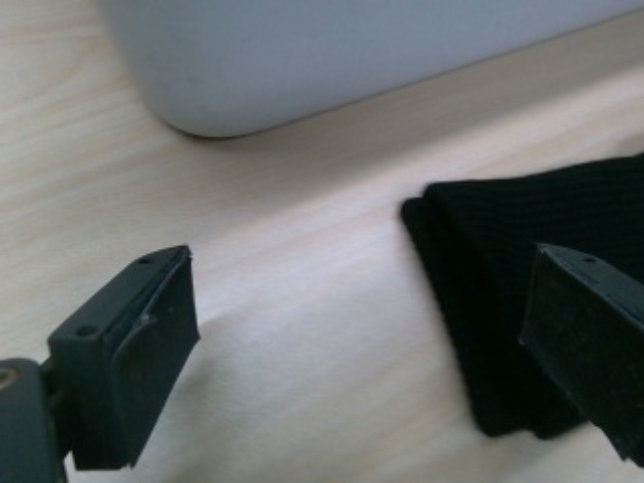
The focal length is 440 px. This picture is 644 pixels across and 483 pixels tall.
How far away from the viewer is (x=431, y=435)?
116mm

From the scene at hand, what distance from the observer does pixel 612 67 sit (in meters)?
0.191

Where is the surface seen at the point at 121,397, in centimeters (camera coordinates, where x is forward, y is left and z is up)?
(6.3, 2.9, -2.3)

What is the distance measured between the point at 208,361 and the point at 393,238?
6.7cm

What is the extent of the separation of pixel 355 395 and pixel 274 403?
0.022 metres

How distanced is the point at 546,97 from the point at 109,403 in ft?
0.611

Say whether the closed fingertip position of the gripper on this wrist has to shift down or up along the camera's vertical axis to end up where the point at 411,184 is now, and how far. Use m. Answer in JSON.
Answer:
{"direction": "up", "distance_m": 0.027}

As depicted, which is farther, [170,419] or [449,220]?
[449,220]

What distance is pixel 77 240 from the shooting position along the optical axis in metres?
0.126

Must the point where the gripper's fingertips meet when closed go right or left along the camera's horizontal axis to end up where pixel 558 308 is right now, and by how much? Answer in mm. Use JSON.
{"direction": "right", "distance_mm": 36}

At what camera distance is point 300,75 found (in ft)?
0.420

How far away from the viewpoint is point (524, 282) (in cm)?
13.4

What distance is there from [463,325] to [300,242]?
0.054 meters

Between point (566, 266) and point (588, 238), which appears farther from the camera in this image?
point (588, 238)

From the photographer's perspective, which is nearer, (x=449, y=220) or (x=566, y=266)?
(x=566, y=266)

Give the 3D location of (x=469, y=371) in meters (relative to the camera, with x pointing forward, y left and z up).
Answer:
(0.123, -0.042, -0.036)

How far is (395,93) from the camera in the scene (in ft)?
0.547

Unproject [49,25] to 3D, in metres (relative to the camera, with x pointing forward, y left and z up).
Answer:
(0.160, 0.101, 0.080)

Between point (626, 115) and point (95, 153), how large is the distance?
0.203 meters

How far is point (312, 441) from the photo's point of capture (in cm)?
11.1

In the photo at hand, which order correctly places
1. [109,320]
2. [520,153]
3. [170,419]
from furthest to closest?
[520,153] > [170,419] > [109,320]

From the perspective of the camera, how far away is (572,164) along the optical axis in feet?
0.536

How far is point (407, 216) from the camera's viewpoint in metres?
0.143

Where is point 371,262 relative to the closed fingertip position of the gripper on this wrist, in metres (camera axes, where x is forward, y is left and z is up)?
(0.021, -0.007, 0.001)

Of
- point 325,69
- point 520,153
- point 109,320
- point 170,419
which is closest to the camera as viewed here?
point 109,320

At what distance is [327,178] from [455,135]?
0.053m

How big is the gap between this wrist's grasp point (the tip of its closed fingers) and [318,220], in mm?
30
